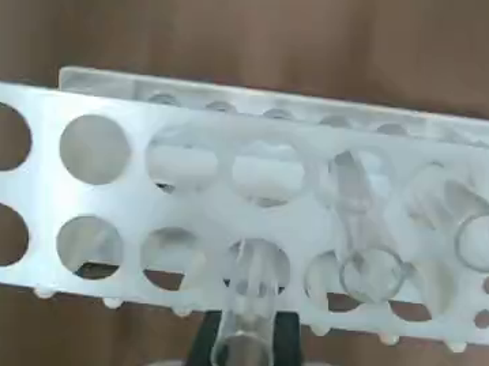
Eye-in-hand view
<question>I'm teleoperating. How do I nudge the gripper in its own frame to get to the white perforated rack located at x=187, y=158? No need to be exact. Reply in plain English.</question>
<answer>In gripper coordinates, the offset from the fingertips to the white perforated rack located at x=187, y=158 is 0.02 m to the left, 0.05 m up and 0.03 m forward.</answer>
